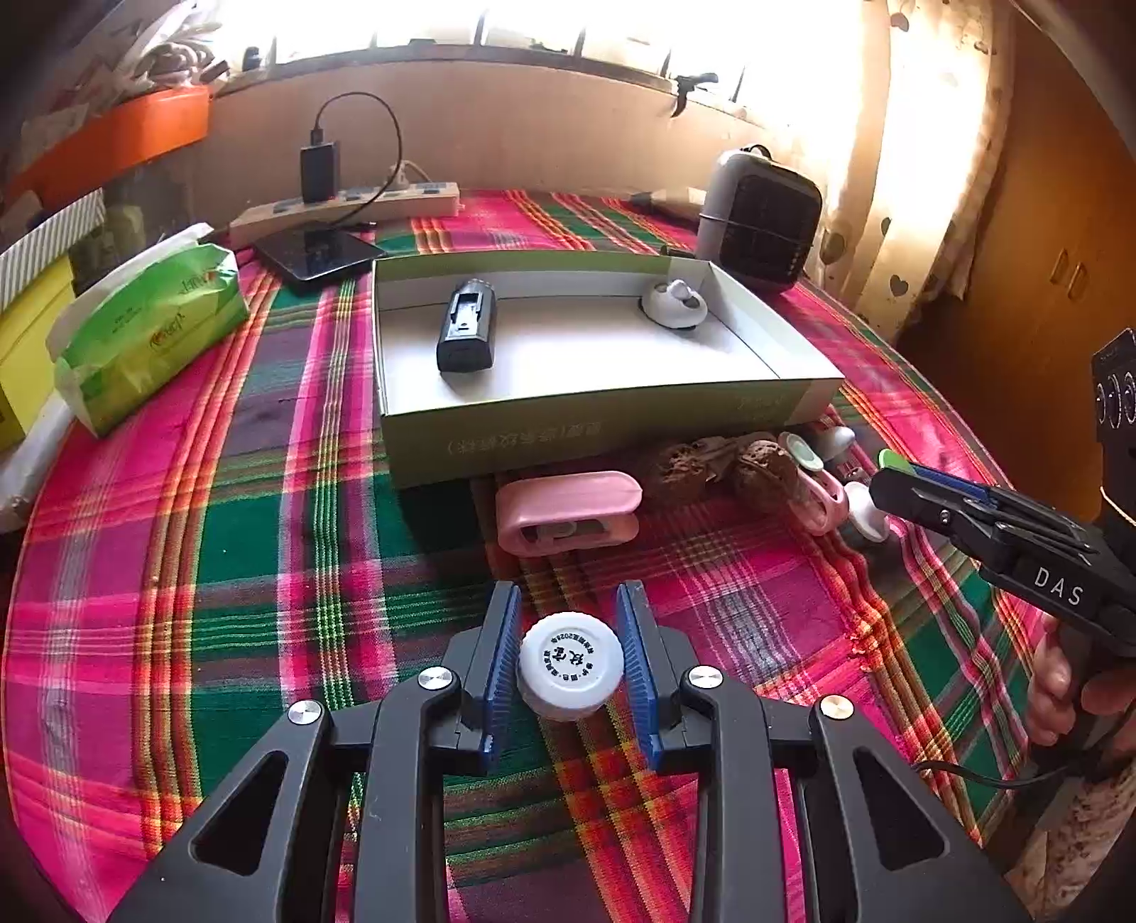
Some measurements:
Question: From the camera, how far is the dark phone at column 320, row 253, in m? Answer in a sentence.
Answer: In this image, the depth of the dark phone at column 320, row 253 is roughly 0.271 m.

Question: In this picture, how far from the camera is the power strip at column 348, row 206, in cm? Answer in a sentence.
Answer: From the viewpoint of this photo, the power strip at column 348, row 206 is 33.4 cm away.

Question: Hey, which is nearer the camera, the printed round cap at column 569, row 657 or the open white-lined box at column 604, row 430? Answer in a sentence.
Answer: Between the open white-lined box at column 604, row 430 and the printed round cap at column 569, row 657, the nearer to the camera turns out to be the printed round cap.

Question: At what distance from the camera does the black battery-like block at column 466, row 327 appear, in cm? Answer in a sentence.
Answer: From the viewpoint of this photo, the black battery-like block at column 466, row 327 is 19.7 cm away.

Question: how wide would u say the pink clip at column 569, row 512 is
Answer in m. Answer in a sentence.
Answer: The estimated width of the pink clip at column 569, row 512 is 0.026 m.

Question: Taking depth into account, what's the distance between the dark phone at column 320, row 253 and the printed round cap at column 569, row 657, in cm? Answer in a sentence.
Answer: In the real scene, the dark phone at column 320, row 253 and the printed round cap at column 569, row 657 are separated by 34.2 cm, point to point.

